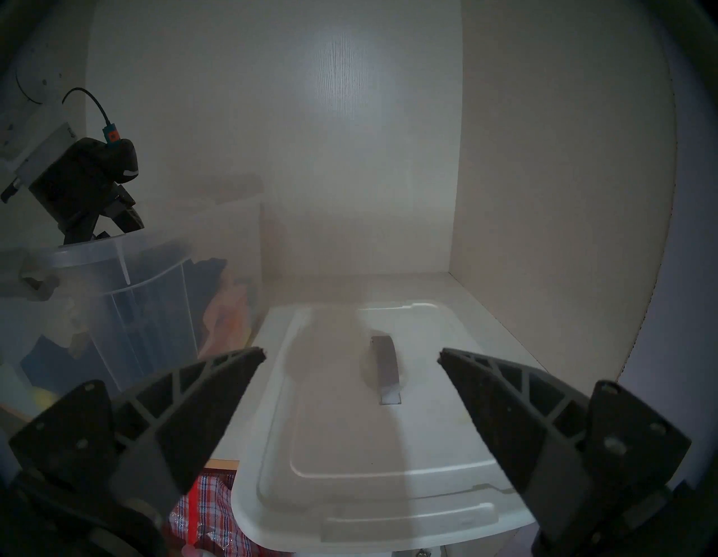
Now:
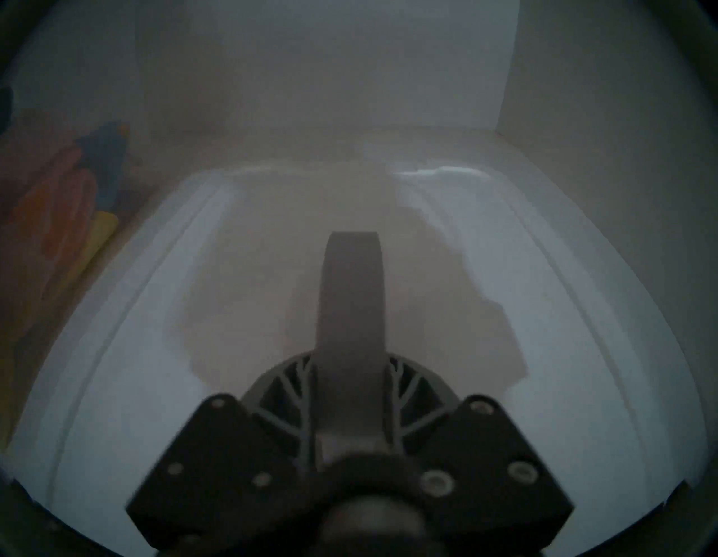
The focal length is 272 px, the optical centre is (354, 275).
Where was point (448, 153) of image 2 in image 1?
[417, 293]
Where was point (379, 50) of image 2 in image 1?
[375, 237]
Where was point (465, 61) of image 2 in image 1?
[423, 238]
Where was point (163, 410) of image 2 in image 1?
[324, 398]
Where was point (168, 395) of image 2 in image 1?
[324, 394]
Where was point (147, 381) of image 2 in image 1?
[313, 391]
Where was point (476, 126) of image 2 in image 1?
[434, 273]
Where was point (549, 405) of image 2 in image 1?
hidden
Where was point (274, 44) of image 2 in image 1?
[317, 232]
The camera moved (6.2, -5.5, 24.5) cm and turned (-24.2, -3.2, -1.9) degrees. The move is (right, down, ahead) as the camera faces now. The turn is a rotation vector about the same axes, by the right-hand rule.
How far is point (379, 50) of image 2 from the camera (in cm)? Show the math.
Match in image 1: (375, 237)
Lens distortion: too large to triangulate
Depth by eye ≈ 34.3 cm
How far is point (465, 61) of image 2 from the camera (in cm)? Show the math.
Match in image 1: (423, 238)
Lens distortion: too large to triangulate
Depth by eye ≈ 34.7 cm
